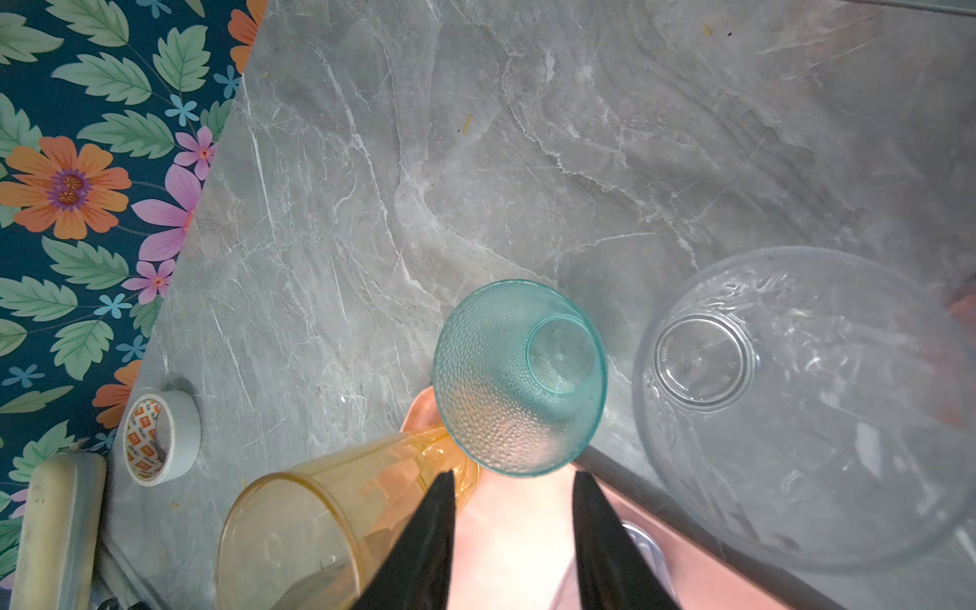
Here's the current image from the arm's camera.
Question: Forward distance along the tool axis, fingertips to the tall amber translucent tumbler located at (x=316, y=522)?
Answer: 2.7 cm

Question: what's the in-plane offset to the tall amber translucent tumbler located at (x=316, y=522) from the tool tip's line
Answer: Left by 8.0 cm / down by 5.7 cm

